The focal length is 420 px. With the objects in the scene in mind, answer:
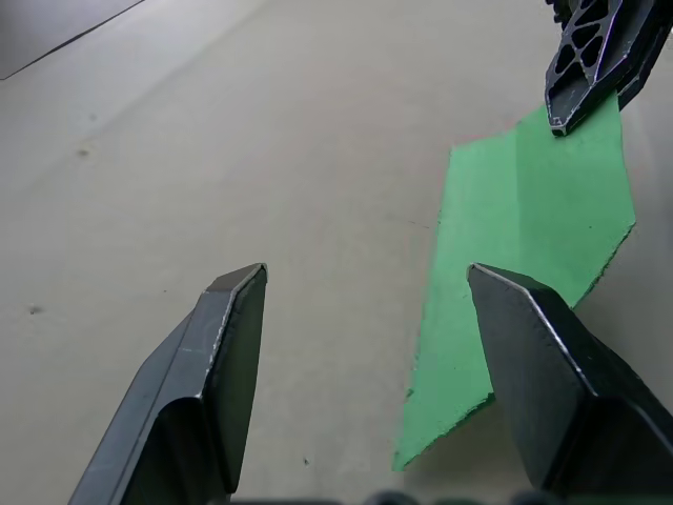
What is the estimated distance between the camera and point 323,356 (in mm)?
152

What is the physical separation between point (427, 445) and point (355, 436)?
2.3cm

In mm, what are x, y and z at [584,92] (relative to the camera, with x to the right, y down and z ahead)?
(93, -60, 153)

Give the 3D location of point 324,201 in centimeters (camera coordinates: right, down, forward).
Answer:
(-0.6, -2.4, 19.9)

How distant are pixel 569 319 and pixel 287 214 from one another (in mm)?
140

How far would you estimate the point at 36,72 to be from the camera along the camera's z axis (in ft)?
0.71

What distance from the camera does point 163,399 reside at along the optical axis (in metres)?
0.06

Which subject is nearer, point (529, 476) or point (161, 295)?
point (529, 476)

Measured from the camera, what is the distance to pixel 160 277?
0.16 m

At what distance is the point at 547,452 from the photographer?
6.5 centimetres

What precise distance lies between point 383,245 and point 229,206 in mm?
71

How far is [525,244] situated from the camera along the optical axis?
147 millimetres

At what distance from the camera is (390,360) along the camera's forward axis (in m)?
0.15

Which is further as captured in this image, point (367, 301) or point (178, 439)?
point (367, 301)

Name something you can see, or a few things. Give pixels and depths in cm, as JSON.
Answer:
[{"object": "paper", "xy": [525, 241], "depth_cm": 14.8}]

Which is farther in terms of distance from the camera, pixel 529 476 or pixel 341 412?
pixel 341 412

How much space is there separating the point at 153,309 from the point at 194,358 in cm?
10.0

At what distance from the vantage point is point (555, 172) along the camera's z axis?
15.2 centimetres
